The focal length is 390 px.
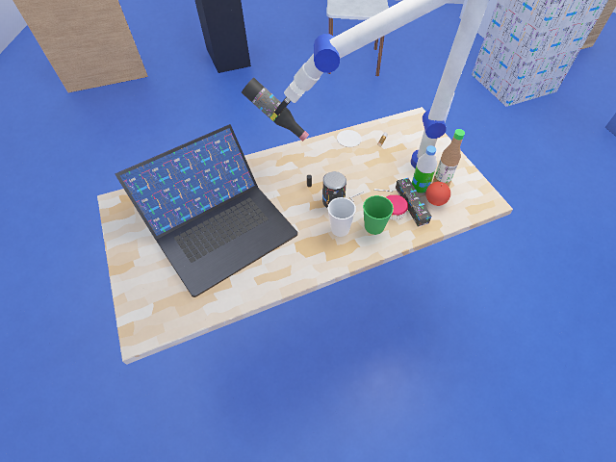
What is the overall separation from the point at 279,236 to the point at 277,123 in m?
0.346

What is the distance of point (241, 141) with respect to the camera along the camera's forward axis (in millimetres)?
2666

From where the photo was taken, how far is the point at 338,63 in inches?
39.41

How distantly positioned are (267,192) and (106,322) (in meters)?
1.158

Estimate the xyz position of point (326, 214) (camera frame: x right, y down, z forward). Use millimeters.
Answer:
(62, -55, 1280)

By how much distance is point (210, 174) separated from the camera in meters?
1.250

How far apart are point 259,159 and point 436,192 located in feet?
2.065

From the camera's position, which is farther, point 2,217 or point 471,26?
point 2,217

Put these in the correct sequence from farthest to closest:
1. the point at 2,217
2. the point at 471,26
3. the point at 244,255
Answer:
the point at 2,217 > the point at 244,255 > the point at 471,26

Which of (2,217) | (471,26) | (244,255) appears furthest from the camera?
(2,217)

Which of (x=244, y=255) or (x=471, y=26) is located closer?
(x=471, y=26)

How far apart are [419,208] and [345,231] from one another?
25.5 cm

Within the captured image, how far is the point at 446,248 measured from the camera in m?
2.136

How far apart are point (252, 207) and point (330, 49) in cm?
53.9

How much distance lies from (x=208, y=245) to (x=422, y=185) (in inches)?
27.63

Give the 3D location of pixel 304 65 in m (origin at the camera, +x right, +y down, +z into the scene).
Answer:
(-0.008, -0.442, 1.060)

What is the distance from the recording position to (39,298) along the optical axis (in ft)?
6.666

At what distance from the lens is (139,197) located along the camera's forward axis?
1169 mm

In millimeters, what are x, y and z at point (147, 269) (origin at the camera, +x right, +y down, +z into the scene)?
(-457, 109, 1178)

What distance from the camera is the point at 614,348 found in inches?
70.13

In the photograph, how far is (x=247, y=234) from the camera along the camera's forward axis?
122.6 cm

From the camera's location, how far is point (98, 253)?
2.175 m

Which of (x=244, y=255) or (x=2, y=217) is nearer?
(x=244, y=255)
